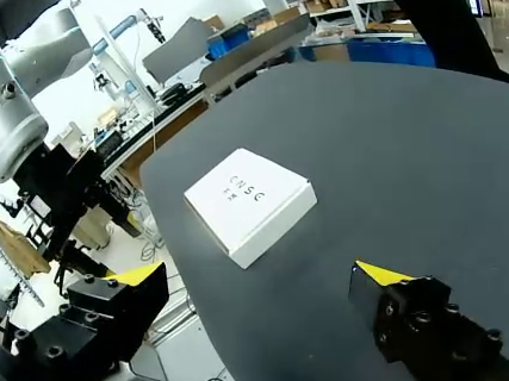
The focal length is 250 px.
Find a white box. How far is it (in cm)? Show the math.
Pixel: (249, 200)
Opposite edges: (212, 233), (286, 169)
Apparent span = sqrt((286 - 212)^2 + (233 - 169)^2) = 98 px
Actual span ≈ 13.6 cm
Depth = focal length * actual span / apparent span = 250 * 13.6 / 98 = 34.7 cm
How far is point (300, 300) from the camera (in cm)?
24.7
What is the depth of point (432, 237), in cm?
22.4
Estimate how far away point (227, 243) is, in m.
0.303
